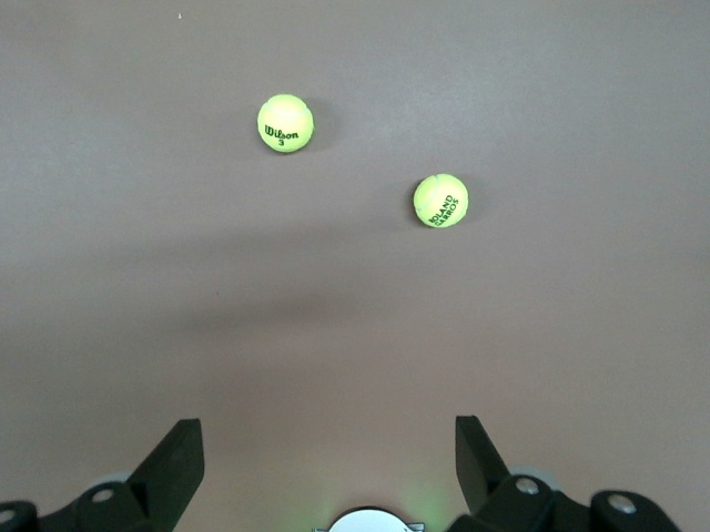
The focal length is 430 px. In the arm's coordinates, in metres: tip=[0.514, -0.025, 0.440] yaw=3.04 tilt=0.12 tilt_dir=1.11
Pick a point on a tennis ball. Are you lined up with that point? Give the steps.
Tennis ball: at (284, 121)
Where the gripper would land: (360, 238)
Offset right in the picture ≈ -0.086 m
Offset up in the picture ≈ 0.151 m
Picture right, in the arm's axes = (cos(yaw), sin(yaw)) = (cos(3.04), sin(3.04)) = (-0.995, 0.101)
Picture up, in the arm's axes = (-sin(yaw), cos(yaw)) = (-0.101, -0.995)
Move = offset right × picture right + offset up × picture up = -0.086 × (-0.995, 0.101) + 0.151 × (-0.101, -0.995) = (0.070, -0.159) m
New position = tip + move = (0.514, -0.025) + (0.070, -0.159) = (0.584, -0.184) m
Distance to move = √(0.070² + (-0.159)²) = 0.174 m
Lined up (within 0.02 m)? 0.174 ≥ 0.02, so no
